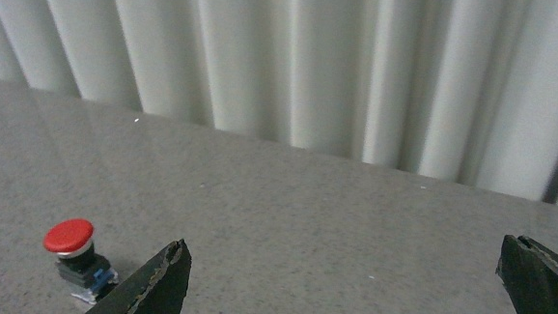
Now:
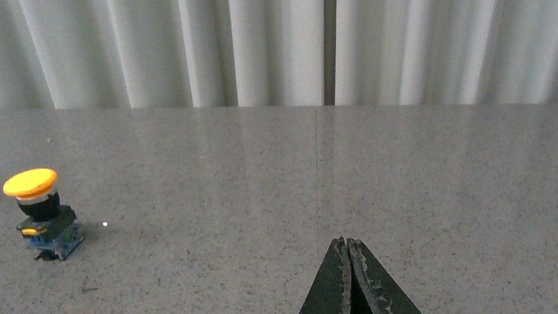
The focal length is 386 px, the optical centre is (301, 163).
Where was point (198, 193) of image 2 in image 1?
out of view
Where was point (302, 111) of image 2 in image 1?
[511, 214]
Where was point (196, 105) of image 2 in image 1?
[366, 163]
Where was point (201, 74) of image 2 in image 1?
[382, 131]
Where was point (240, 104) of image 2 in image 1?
[422, 173]
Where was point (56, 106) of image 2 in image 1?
[217, 129]
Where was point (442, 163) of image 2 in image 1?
out of view
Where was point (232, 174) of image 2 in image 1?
out of view
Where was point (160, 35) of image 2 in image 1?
[343, 73]
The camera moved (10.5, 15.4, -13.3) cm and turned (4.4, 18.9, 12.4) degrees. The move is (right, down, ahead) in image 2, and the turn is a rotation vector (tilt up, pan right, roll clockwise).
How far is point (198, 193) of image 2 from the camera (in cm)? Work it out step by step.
Match in image 1: out of view, so can't triangulate
Estimated depth ~ 44.6 cm
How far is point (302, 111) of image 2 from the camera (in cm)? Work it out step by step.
Match in image 1: (511, 214)
Lens distortion: small
Corrected for the turn = (511, 214) rotated by (-4.4, -18.9, -12.4) degrees = (377, 208)
Shift in y = 208 - 111 = 97 px
Pixels from centre = 208 - 163 = 45 px
Depth = (focal length * move down - pixels from centre * move ahead) / shift = (386 * 15.4 - 45 * (-13.3)) / 97 = (5944.4 - (-598.5)) / 97 = 6542.9 / 97 = 67.5 cm
